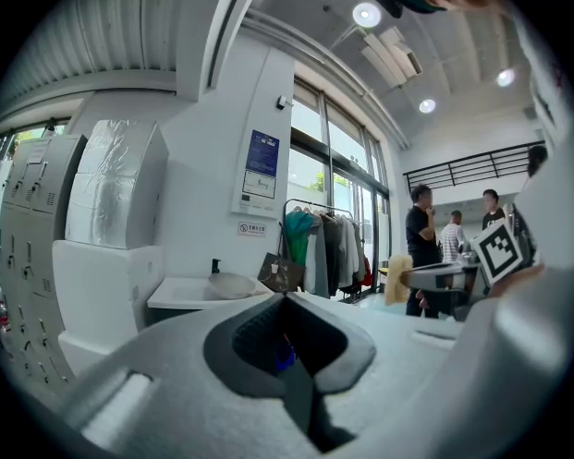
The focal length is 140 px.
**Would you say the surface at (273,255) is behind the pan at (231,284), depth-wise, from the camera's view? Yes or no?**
yes

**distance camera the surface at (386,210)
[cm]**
approx. 357.5 centimetres

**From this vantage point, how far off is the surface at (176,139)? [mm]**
approx. 843 millimetres

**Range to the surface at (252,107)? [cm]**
approx. 119.6 centimetres

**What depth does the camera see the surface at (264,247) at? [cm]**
approx. 123.4 centimetres

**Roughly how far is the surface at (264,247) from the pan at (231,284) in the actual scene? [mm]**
approx. 439 millimetres

